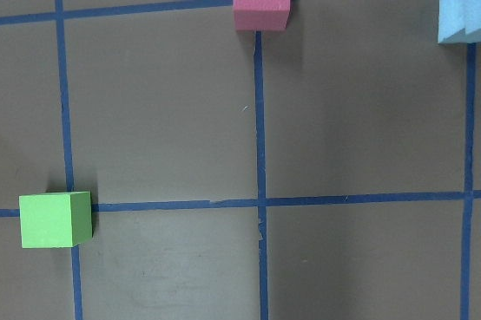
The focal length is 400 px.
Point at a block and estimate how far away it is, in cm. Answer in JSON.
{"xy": [56, 218], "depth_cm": 44.5}
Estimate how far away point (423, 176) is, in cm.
47.8
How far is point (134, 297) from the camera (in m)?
0.514
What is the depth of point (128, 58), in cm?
49.1
